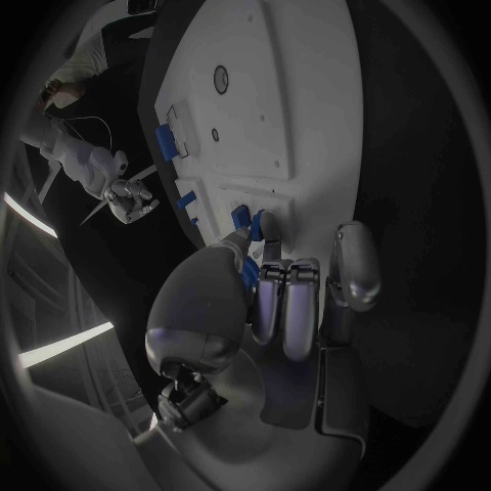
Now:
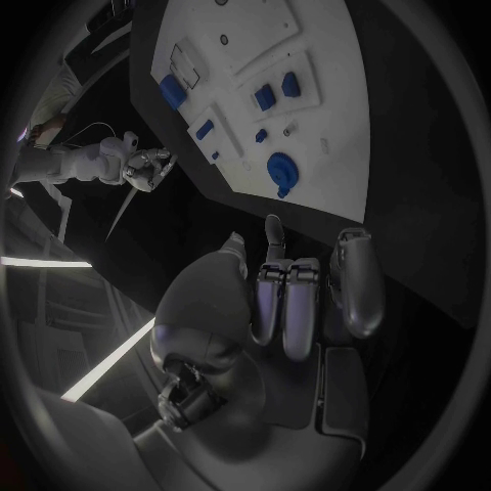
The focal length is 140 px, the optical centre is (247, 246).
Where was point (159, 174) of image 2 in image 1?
[137, 211]
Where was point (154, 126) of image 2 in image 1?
[153, 148]
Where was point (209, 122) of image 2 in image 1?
[192, 193]
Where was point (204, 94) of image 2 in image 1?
[193, 165]
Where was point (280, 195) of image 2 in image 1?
hidden
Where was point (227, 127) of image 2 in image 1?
[208, 208]
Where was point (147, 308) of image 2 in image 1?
[105, 313]
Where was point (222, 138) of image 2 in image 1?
[202, 214]
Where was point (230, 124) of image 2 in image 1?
[211, 207]
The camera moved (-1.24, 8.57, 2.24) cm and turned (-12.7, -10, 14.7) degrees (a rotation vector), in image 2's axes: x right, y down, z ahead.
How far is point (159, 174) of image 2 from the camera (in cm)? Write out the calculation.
In image 1: (137, 211)
Lens distortion: too large to triangulate
Estimated depth: about 34.1 cm
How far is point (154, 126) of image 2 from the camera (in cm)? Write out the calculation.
In image 1: (153, 148)
Lens distortion: too large to triangulate
Estimated depth: about 45.8 cm
